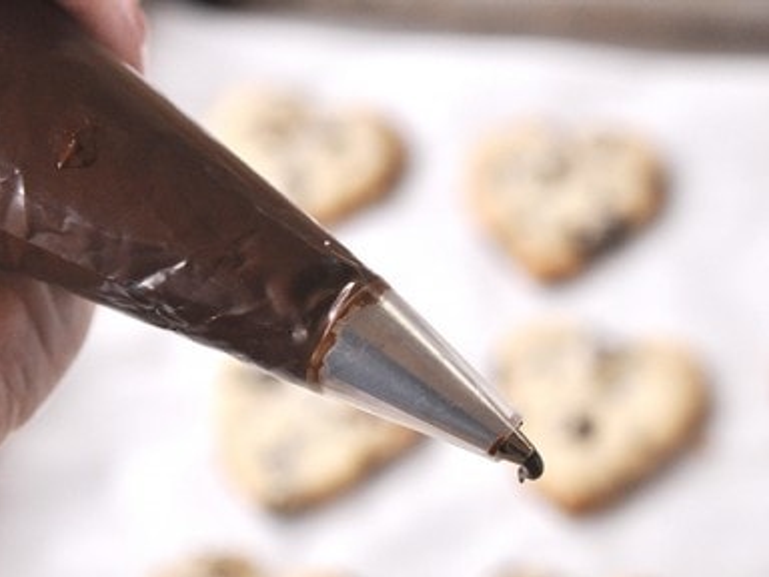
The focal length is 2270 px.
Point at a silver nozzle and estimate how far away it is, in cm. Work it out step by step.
Position in the image: (421, 383)
Endpoints: (335, 327), (541, 463)
Size in pixels = √((541 - 335)² + (463 - 327)²) = 247 px
Actual size ≈ 3.3 cm
Depth = focal length × actual size / size in pixels = 2270 × 3.3 / 247 = 30.3 cm
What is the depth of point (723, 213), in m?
0.505
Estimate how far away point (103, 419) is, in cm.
49.3
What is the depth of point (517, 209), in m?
0.509
